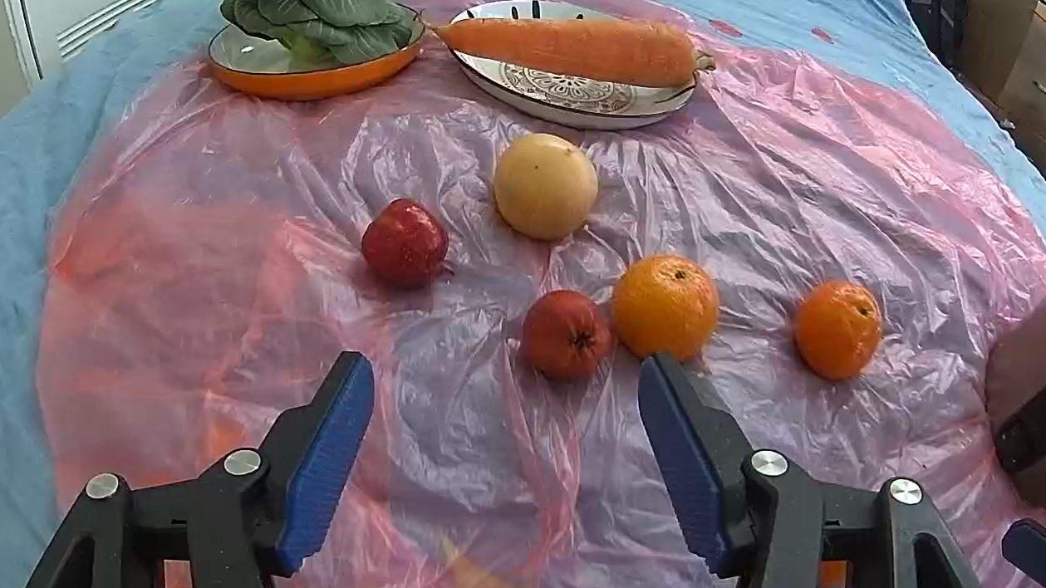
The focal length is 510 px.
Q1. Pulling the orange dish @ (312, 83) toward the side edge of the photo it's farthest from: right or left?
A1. right

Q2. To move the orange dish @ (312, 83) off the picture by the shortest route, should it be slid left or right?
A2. left

